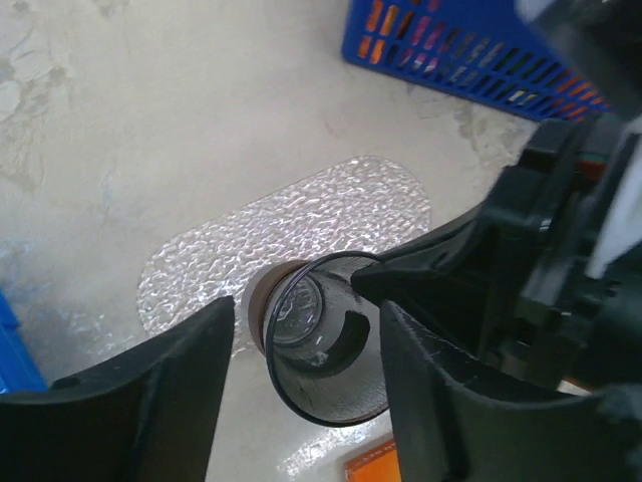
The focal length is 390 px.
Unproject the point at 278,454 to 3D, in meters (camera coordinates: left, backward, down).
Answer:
(0.040, -0.313, 0.169)

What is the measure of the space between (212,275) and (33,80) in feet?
0.797

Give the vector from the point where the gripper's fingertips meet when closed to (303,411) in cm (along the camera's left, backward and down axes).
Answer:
(0.3, -2.6, 5.0)

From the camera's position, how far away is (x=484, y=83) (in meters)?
0.431

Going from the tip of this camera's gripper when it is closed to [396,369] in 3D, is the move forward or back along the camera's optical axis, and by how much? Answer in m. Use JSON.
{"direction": "back", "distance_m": 0.036}

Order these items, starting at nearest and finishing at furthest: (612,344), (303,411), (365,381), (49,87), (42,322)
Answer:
(612,344)
(303,411)
(365,381)
(42,322)
(49,87)

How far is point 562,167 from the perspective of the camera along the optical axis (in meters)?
0.106

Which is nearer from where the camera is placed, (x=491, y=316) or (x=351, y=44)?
(x=491, y=316)

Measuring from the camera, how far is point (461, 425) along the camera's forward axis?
0.061 metres

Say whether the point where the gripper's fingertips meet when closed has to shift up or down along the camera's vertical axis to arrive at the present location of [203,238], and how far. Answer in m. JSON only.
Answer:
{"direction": "up", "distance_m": 0.029}

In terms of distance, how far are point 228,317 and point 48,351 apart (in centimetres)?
24.7

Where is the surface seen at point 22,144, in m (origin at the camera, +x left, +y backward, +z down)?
(0.264, -0.334, -0.086)

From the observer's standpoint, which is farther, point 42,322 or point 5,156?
point 5,156

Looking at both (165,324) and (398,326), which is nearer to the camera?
(398,326)

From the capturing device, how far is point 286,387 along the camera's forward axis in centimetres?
18.2

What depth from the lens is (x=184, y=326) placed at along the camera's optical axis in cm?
11.0

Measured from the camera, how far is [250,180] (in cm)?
37.3

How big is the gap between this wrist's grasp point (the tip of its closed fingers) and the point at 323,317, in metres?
0.109

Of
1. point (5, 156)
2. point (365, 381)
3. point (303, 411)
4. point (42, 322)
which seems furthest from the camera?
point (5, 156)

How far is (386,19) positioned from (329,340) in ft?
1.008

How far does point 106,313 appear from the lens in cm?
31.3

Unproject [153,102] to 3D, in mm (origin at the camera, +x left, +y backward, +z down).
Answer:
(167, -373, -135)

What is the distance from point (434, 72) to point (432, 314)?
0.340 m

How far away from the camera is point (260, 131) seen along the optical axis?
1.279 feet

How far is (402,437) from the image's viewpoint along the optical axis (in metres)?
0.103

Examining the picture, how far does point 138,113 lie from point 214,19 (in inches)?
5.48

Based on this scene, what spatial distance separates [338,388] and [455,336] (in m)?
0.077
